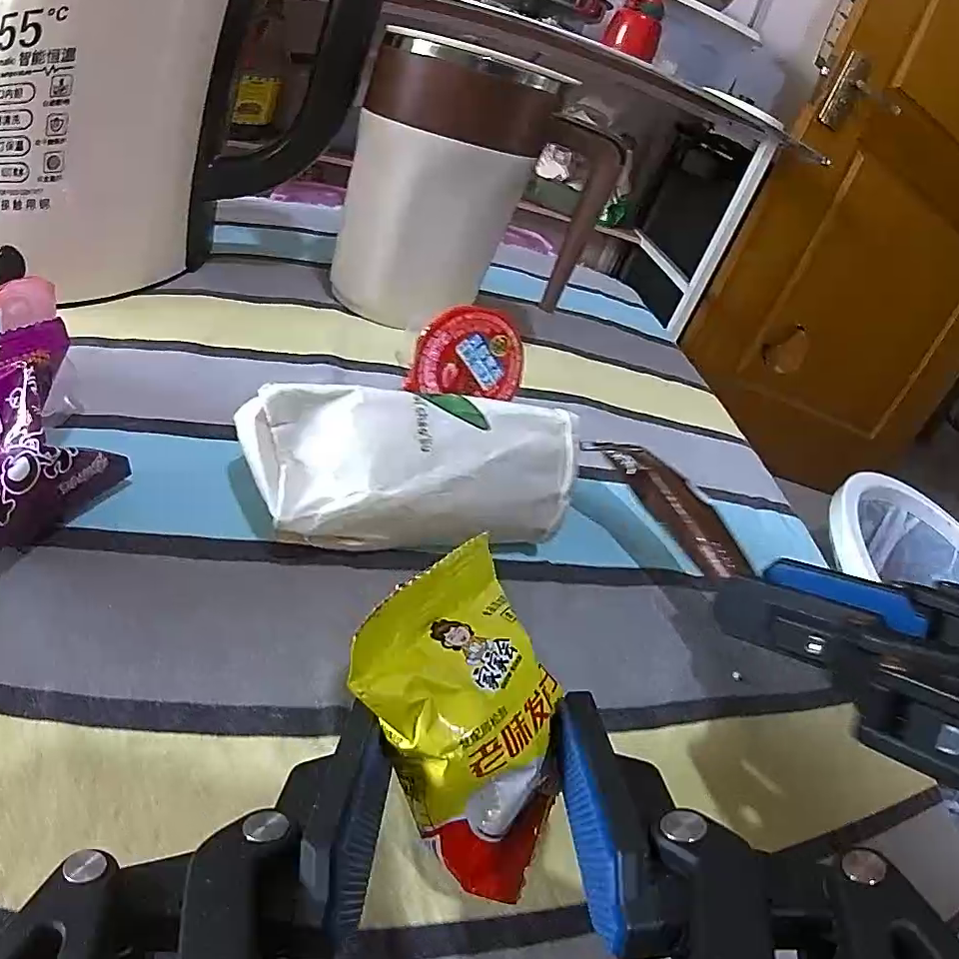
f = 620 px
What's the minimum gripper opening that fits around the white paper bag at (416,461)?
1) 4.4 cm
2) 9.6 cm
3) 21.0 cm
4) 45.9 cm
1)
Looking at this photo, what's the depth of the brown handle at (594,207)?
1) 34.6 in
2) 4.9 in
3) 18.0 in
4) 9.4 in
4)
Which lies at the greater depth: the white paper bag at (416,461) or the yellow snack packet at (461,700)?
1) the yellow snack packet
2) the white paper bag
2)
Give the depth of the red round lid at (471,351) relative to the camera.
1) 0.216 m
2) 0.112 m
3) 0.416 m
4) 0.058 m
1)
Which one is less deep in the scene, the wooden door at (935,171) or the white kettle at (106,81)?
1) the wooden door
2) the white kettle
2)
